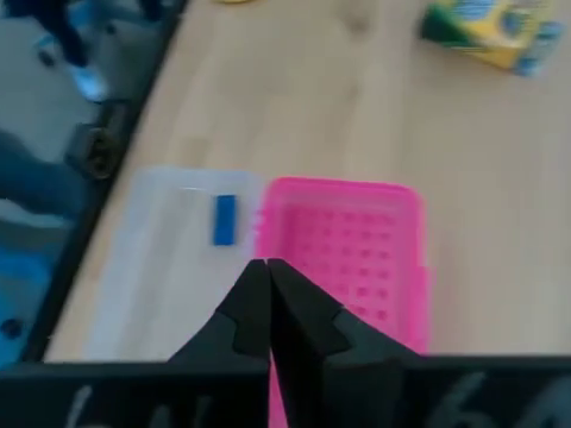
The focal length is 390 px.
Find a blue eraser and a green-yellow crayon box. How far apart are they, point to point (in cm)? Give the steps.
Blue eraser: at (225, 220), depth ~ 37.7 cm
Green-yellow crayon box: at (488, 27), depth ~ 36.8 cm
Offset across the image ~ 31.6 cm
Depth offset = 37.7 - 36.8 = 0.9 cm
Total distance = sqrt(offset across the image**2 + depth offset**2) = sqrt(31.6**2 + 0.9**2) = 31.6 cm
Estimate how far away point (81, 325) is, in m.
0.379
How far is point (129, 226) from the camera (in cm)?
40.6
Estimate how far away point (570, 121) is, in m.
0.349
